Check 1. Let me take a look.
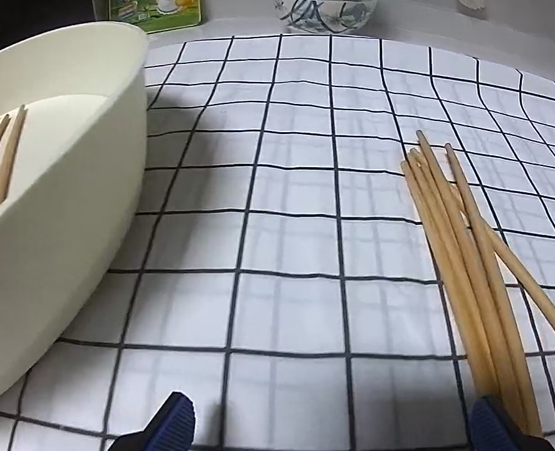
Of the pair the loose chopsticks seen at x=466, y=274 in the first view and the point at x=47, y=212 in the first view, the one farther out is the loose chopsticks seen at x=466, y=274 in the first view.
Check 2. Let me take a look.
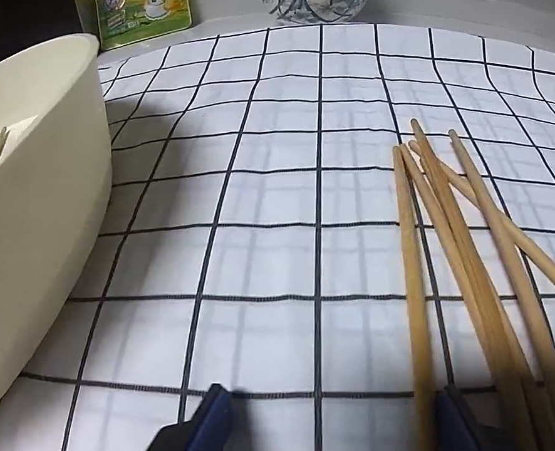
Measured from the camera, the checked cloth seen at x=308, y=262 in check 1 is 17.7 cm away.
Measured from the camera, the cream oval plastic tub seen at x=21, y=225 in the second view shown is 11.1 cm away.
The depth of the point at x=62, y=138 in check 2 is 12.7 cm.
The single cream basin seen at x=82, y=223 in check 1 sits 13.2 cm from the camera.
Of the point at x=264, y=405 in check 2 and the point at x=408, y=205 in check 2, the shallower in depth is the point at x=264, y=405 in check 2.
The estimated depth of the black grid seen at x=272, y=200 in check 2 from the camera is 18.7 cm.
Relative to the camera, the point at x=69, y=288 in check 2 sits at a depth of 15.0 cm.
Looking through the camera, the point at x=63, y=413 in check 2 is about 12.0 cm away.
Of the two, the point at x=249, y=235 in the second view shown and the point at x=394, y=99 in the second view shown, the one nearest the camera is the point at x=249, y=235 in the second view shown.
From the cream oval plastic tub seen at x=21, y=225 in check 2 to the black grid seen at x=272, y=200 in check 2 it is 11.4 cm.
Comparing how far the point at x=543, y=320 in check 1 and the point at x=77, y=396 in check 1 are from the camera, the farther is the point at x=543, y=320 in check 1.
